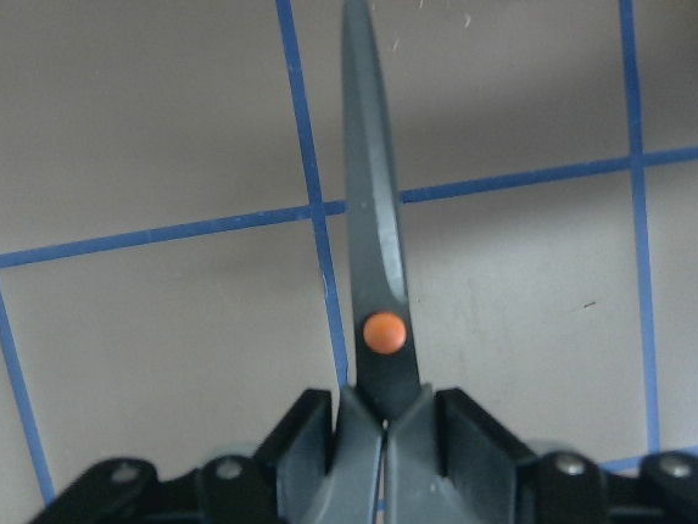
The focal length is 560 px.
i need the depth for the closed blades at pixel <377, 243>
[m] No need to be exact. Roughly 0.13 m.
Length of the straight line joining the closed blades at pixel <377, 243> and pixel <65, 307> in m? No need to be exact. Approximately 0.35 m.
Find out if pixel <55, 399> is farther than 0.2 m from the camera yep
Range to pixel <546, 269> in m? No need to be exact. Pixel <546, 269> sits about 0.43 m away.
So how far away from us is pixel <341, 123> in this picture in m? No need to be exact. Roughly 0.40 m from the viewpoint.
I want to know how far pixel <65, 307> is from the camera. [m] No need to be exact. Looks like 0.41 m.
